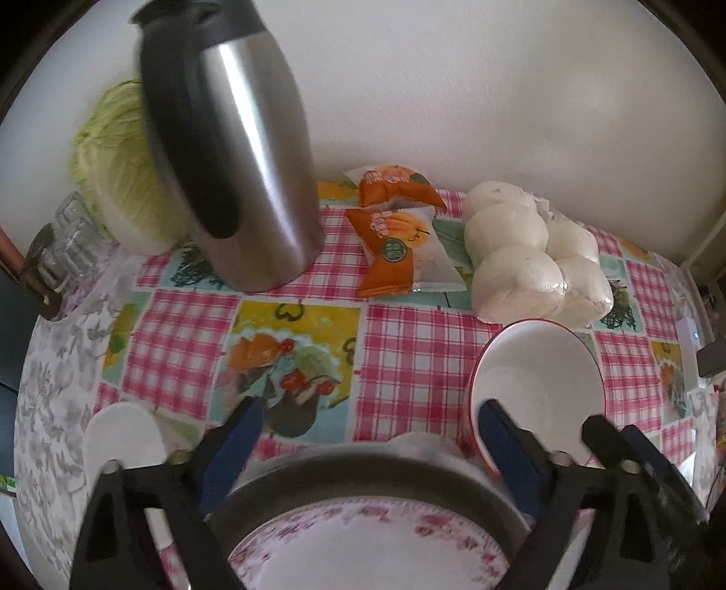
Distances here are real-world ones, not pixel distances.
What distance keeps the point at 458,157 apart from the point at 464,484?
0.354 meters

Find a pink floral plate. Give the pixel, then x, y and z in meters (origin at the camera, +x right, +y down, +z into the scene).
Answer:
[363, 548], at (-0.003, 0.147, 0.135)

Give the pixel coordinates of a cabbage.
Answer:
(113, 167)

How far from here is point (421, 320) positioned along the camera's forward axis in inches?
9.26

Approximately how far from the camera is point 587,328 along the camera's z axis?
0.766 ft

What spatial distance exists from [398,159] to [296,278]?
21.0 centimetres

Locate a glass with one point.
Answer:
(68, 245)

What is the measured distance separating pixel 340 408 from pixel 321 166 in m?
0.308

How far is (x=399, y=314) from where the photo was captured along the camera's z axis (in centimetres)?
23.8

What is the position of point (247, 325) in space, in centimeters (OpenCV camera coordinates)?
(-10.8, 0.5, 23.5)

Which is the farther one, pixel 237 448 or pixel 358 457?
pixel 358 457

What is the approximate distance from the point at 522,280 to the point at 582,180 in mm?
287

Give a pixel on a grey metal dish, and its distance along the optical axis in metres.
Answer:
[363, 476], 0.137 metres

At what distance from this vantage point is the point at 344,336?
23.0 cm

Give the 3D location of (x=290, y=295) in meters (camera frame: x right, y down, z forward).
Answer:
(-0.072, -0.022, 0.250)

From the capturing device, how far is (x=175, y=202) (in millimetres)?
167

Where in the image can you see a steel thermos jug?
(236,167)

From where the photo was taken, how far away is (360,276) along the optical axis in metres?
0.258

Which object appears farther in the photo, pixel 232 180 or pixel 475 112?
pixel 475 112

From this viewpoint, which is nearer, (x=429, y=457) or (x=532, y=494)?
(x=532, y=494)

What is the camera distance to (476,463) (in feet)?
0.460

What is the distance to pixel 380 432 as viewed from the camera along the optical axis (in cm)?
19.6
